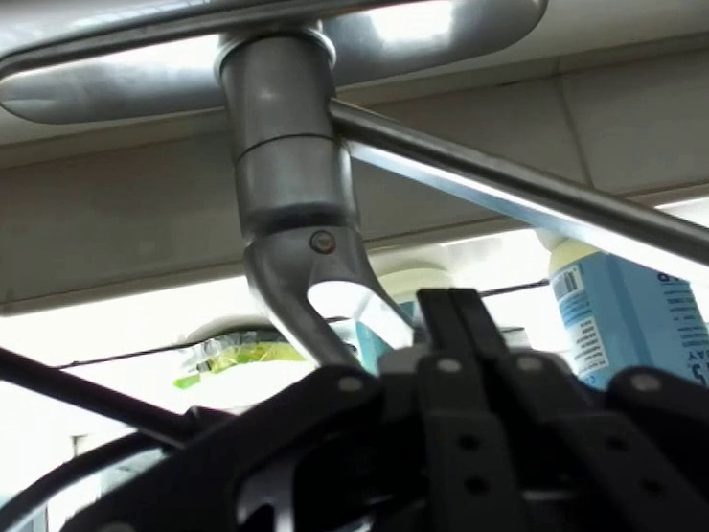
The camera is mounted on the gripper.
point [549, 307] distance from lens: 48.4 cm
the chrome lever @ [280, 267] z distance from camera: 25.7 cm
the tap nozzle @ [616, 219]/point [358, 62] farther from lens: point [358, 62]
point [220, 335] observed depth: 42.3 cm
point [653, 242] depth value: 25.1 cm
